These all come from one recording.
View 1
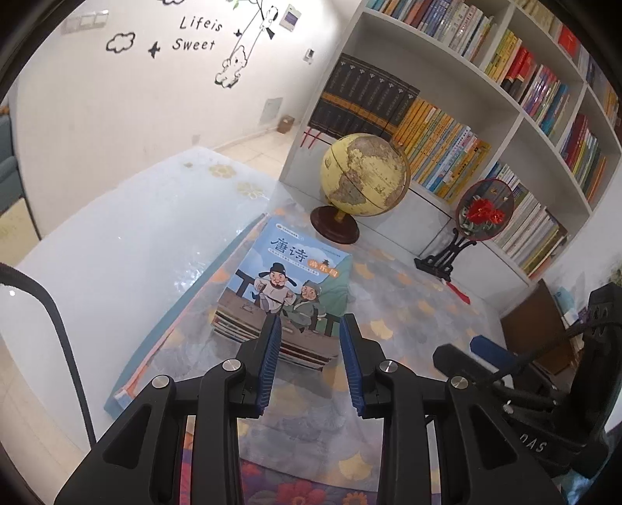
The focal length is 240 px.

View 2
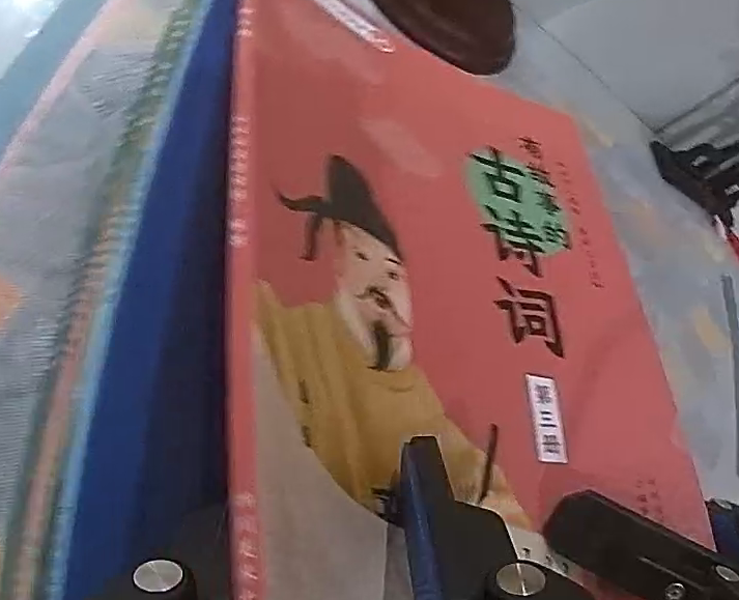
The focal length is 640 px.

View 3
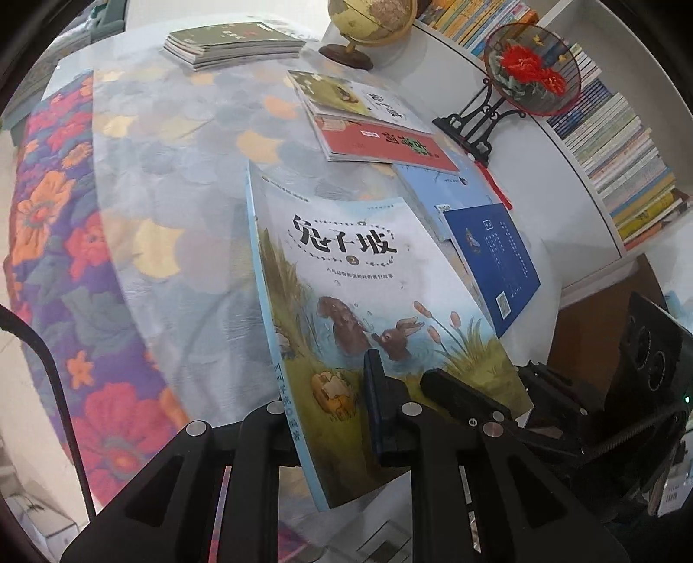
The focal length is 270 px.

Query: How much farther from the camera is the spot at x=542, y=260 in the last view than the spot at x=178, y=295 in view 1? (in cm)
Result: 9.4
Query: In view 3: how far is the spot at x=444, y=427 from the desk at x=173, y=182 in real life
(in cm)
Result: 25.2
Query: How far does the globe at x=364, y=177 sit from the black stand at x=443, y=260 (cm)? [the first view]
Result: 41.4
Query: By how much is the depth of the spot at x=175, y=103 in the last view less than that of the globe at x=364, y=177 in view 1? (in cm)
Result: 21.8
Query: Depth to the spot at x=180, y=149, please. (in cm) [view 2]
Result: 14.6
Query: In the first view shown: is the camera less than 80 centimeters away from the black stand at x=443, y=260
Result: Yes
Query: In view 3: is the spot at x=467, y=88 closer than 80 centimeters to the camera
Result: Yes
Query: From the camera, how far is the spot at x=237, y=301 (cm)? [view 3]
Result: 17.4
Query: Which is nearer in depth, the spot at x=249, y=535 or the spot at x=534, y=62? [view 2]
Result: spot at x=249, y=535
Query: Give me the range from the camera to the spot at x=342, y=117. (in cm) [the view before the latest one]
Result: 17.8
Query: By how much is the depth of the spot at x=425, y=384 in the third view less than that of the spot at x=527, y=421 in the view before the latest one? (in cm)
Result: 3.8
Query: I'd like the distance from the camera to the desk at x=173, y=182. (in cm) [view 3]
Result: 18.5
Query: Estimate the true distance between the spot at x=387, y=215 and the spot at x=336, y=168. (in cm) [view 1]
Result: 28.1
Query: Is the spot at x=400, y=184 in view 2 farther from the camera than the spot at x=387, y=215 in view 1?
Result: No
